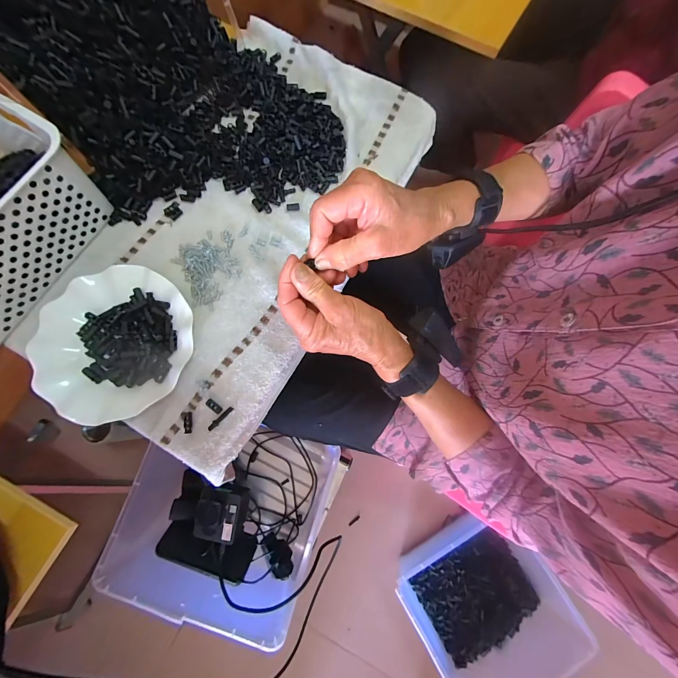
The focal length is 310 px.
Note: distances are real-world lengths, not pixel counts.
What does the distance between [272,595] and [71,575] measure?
64.6cm

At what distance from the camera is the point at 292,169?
433 mm

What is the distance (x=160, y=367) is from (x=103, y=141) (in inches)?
11.82

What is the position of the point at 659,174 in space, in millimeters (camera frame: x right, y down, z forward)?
(224, -115, 214)

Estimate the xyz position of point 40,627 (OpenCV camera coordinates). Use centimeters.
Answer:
(-64.2, 61.9, 65.7)

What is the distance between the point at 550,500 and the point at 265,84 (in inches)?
24.79

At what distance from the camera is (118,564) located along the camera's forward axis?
0.49m

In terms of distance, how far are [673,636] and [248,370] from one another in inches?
14.94

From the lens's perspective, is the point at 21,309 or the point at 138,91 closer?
the point at 21,309

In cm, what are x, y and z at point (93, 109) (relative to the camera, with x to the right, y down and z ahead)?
(-30.4, -28.4, 37.9)

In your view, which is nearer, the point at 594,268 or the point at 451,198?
the point at 594,268

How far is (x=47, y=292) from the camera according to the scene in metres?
0.39

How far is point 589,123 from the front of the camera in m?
0.30

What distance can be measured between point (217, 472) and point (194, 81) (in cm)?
55.3

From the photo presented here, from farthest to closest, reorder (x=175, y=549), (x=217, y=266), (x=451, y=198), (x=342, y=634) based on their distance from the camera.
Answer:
(x=342, y=634), (x=175, y=549), (x=217, y=266), (x=451, y=198)

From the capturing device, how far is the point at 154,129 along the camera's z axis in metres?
0.41

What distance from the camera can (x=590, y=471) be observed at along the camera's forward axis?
0.20m

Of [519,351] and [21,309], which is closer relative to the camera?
[519,351]

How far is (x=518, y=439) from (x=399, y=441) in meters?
0.18

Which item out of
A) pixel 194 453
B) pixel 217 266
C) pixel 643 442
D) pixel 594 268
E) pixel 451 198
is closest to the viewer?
pixel 643 442

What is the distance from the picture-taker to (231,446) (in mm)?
363

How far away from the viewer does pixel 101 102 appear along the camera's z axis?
0.38 meters

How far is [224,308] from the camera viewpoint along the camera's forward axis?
0.40 metres
